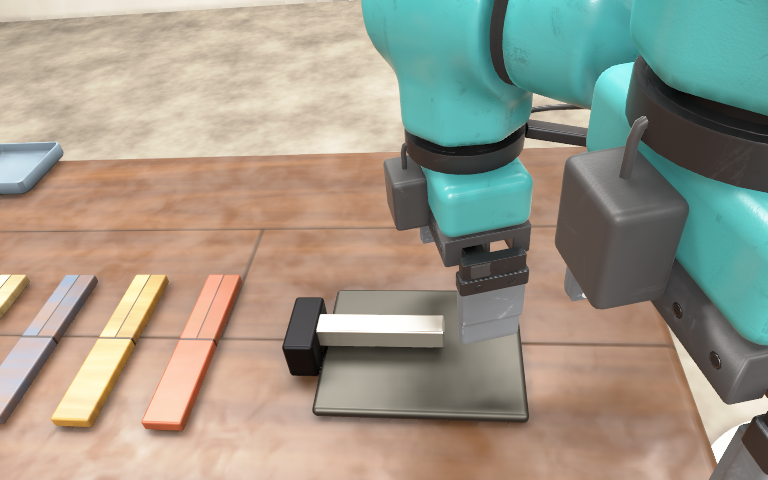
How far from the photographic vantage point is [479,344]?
432 mm

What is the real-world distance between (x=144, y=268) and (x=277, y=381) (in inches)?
7.97

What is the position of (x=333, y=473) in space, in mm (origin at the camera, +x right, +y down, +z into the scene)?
(-33, 152, 374)

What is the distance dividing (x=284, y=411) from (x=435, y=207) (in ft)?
0.636

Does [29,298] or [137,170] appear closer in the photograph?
[29,298]

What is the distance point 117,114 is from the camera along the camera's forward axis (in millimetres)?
2759

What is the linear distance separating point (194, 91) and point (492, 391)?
2810mm

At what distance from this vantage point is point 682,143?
13.5 centimetres

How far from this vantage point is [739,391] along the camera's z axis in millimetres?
144

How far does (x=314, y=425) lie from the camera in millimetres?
402

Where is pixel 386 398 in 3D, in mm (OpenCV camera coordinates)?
(2, 111, 404)

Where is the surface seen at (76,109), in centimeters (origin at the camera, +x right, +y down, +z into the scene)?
(-152.0, -64.5, 284.4)

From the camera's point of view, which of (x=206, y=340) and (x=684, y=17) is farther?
(x=206, y=340)

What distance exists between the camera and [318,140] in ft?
7.869

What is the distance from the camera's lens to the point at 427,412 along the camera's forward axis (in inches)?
15.47

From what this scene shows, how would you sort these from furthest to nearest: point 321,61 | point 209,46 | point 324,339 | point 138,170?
point 209,46 > point 321,61 > point 138,170 > point 324,339

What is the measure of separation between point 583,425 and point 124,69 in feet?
11.079

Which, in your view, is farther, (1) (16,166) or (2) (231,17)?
(2) (231,17)

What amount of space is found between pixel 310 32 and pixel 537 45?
3347mm

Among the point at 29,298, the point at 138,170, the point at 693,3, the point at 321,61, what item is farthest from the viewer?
the point at 321,61

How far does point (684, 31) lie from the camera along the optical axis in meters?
0.120

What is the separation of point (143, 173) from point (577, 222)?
0.619 metres

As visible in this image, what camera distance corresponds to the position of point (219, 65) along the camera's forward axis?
3.099 metres
